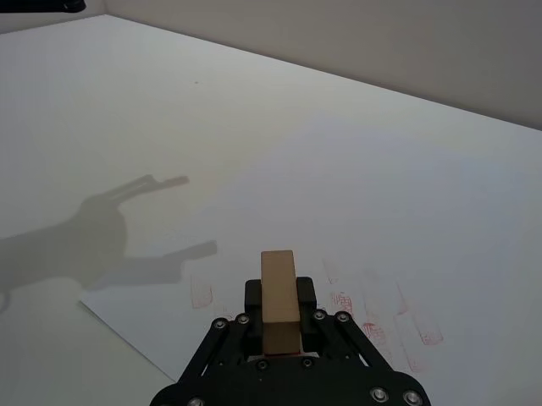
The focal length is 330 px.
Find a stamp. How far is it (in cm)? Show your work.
Pixel: (279, 294)
Opposite edges: (261, 303), (298, 302)
Size in the image = √((298 - 261)² + (303 - 302)²) = 37 px
Actual size ≈ 1.7 cm
Depth = focal length · actual size / size in the image = 330 · 1.7 / 37 = 15.2 cm
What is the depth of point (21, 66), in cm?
48.0
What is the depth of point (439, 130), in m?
0.347
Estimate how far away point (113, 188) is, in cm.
27.4
